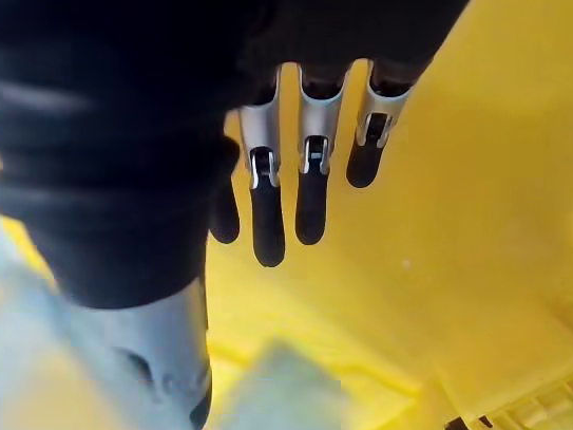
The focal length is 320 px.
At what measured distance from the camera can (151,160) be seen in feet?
0.158

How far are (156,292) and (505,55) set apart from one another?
0.579 feet

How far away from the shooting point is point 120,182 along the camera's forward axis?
0.154 feet

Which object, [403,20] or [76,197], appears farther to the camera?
[403,20]

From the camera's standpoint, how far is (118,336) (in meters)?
0.062

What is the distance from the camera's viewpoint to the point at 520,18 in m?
0.150

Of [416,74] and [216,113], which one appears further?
[416,74]

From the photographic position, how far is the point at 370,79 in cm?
10.9

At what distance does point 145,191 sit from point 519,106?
170mm

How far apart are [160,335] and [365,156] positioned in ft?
0.343

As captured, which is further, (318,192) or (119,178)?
(318,192)

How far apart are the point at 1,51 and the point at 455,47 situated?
0.543ft

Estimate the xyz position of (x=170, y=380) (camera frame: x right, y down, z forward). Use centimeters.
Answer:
(-2.6, 3.7, 6.8)

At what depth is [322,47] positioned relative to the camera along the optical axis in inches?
2.92

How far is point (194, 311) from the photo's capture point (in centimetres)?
6.6

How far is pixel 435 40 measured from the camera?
8.5 cm

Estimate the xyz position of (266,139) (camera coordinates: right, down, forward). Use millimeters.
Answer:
(-8, -27, 120)

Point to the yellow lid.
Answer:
[484,240]
